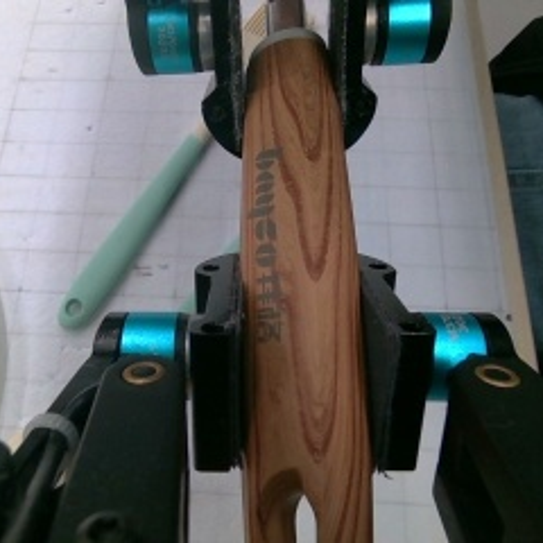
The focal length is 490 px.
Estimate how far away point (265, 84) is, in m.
0.10
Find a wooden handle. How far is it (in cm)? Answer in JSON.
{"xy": [306, 458], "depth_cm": 7.4}
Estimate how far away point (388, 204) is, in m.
0.23
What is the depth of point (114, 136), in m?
0.24
